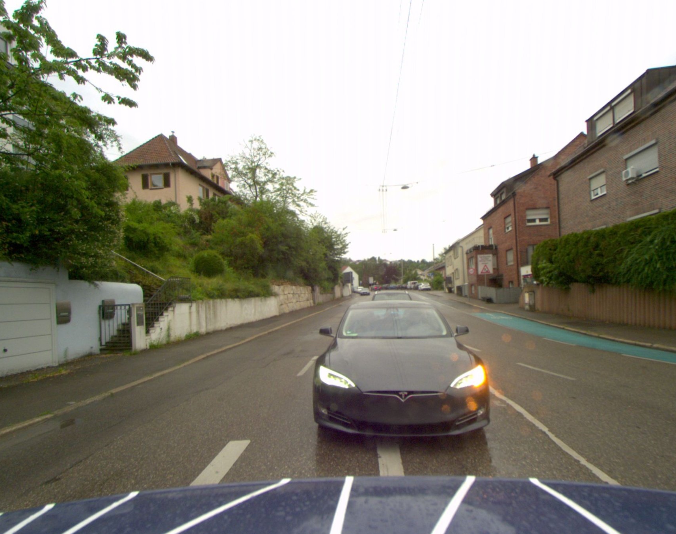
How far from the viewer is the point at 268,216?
26558 millimetres

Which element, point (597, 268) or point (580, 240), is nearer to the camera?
point (597, 268)

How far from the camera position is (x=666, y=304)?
11.6 metres

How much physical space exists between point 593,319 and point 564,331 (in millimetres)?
2552

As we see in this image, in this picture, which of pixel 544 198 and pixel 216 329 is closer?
pixel 216 329

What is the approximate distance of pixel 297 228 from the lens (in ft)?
99.0

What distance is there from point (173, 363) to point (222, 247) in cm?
1309

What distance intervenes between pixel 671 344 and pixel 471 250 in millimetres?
26107

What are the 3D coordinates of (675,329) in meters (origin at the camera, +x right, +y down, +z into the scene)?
(11.09, 2.05, 11.26)

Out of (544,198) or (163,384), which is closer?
(163,384)

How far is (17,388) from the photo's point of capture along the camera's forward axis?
7.41 m

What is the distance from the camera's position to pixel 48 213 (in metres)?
9.49

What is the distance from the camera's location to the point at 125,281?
12.7 m

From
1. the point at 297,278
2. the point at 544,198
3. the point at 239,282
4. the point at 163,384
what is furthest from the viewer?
the point at 297,278

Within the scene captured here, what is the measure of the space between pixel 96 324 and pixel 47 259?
2.75 metres

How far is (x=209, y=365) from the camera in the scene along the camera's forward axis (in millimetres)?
9444

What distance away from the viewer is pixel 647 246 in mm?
11725

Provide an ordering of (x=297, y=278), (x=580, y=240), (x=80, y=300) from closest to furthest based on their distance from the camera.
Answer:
(x=80, y=300) → (x=580, y=240) → (x=297, y=278)

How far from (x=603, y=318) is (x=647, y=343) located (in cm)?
424

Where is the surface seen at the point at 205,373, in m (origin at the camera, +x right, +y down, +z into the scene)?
(-3.13, 2.54, 8.44)

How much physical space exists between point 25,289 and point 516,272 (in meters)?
29.7

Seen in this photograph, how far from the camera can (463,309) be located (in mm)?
25248

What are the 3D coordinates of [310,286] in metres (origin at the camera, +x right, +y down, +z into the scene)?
(-3.02, 2.26, 40.22)
